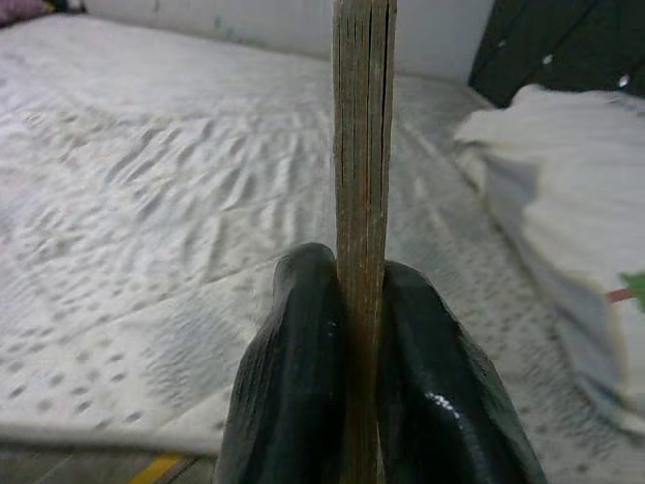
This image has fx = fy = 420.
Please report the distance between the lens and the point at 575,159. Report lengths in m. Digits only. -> 0.472
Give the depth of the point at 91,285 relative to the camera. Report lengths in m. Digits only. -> 0.350
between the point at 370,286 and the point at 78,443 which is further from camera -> point at 78,443
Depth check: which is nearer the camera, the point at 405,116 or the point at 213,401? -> point at 213,401
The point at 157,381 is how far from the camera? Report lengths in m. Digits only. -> 0.290
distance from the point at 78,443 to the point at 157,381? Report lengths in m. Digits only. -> 0.057
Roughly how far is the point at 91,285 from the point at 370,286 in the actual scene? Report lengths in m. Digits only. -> 0.342
